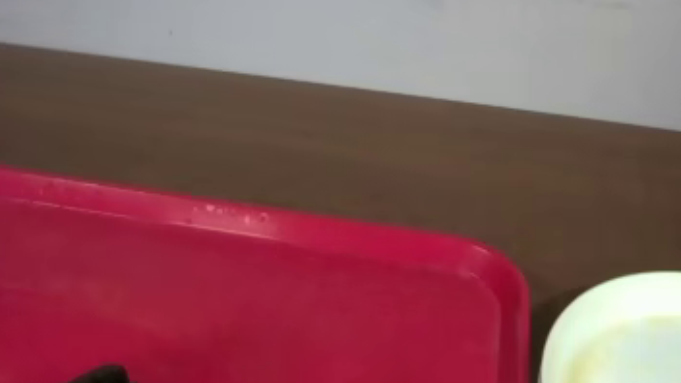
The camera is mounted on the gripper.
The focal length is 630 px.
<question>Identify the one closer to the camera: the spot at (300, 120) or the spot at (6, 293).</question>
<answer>the spot at (6, 293)</answer>
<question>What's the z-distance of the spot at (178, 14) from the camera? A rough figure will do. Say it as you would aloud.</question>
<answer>six hundred forty-six millimetres</answer>
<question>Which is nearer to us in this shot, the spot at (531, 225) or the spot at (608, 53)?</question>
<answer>the spot at (531, 225)</answer>
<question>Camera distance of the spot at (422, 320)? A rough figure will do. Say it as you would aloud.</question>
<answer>three hundred forty-eight millimetres</answer>
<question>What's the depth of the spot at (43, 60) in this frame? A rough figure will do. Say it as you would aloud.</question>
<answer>six hundred sixty-eight millimetres</answer>
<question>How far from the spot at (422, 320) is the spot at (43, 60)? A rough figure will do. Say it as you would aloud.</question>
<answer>five hundred eight millimetres</answer>
